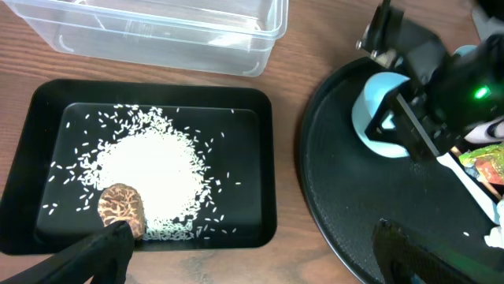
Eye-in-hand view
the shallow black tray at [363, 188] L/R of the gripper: right
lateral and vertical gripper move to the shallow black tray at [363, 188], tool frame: 14.4 cm to the right, then 13.0 cm down
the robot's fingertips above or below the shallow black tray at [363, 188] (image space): below
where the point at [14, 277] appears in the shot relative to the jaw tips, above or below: below
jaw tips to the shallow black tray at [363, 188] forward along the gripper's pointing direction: 20.5 cm
